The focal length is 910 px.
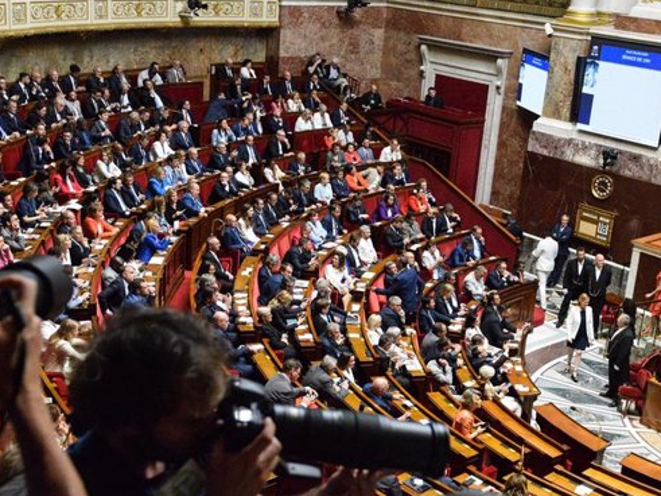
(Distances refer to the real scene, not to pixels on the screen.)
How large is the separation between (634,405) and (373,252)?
13.7 feet

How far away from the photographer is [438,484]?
23.5 feet

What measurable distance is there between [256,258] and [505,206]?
8.92 meters

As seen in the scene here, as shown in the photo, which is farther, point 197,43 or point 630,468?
point 197,43

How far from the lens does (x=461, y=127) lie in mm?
18599

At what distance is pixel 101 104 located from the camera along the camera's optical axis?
1408 centimetres

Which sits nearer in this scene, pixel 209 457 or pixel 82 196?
pixel 209 457

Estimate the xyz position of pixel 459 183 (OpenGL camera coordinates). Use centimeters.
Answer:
(273, 135, -1910)

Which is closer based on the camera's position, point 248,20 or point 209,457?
point 209,457

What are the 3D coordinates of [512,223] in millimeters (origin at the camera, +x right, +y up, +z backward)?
(3196, 438, -15858)

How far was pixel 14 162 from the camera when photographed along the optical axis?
11.7 metres

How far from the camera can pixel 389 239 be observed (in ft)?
44.5

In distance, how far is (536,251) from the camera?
47.7ft

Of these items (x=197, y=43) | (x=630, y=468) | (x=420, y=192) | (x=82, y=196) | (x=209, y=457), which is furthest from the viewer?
(x=197, y=43)

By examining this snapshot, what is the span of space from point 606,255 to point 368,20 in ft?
25.4

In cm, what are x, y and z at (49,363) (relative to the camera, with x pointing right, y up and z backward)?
(-219, -90, -709)

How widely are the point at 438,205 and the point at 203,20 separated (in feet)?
18.9

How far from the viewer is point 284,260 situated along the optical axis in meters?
11.7

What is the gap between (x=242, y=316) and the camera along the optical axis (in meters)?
9.21

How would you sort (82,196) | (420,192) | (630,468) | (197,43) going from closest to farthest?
(630,468) < (82,196) < (420,192) < (197,43)

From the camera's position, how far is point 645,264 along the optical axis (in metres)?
14.5

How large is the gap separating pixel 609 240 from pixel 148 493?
16.1 metres

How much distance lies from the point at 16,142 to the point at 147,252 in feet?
8.32
